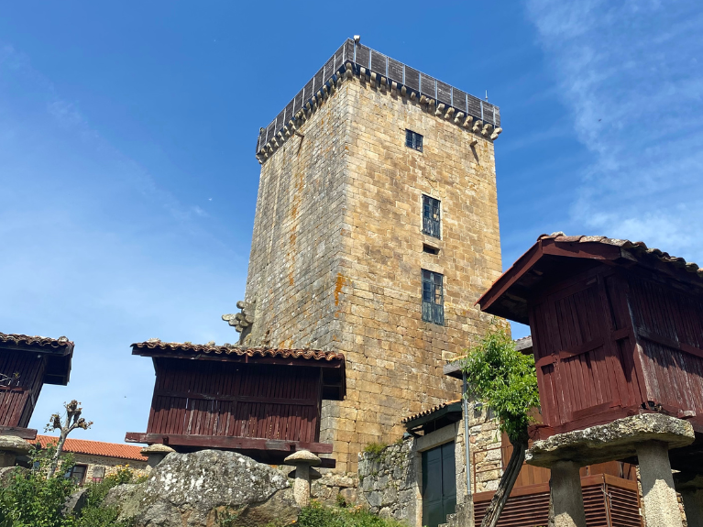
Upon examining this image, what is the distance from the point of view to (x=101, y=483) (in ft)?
44.1

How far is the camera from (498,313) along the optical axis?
31.4ft

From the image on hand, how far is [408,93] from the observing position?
23.3 m

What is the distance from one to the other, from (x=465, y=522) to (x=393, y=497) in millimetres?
4005

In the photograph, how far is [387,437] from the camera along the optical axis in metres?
17.5

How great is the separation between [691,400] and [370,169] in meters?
14.8

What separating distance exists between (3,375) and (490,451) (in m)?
9.22

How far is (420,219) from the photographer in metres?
21.3

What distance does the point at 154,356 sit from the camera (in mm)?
13228

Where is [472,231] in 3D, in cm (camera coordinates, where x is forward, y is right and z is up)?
(2221, 403, 107)

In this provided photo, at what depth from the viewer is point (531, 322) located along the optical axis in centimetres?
909

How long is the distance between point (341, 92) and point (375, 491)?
42.0ft

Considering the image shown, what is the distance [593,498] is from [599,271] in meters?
4.57

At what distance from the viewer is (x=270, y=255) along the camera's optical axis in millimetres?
23533

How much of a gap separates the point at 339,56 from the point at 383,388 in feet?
37.7

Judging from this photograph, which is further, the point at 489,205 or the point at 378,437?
the point at 489,205

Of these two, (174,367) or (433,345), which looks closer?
(174,367)

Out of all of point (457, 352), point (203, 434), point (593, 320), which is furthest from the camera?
point (457, 352)

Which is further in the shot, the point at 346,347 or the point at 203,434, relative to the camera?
the point at 346,347

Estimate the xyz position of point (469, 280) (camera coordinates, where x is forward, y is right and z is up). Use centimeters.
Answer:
(2129, 378, -55)

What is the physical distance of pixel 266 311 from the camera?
2260cm

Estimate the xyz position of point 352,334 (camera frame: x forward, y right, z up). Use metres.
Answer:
(18.19, 0.04, -1.90)

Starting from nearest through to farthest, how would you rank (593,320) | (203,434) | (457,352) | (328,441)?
1. (593,320)
2. (203,434)
3. (328,441)
4. (457,352)
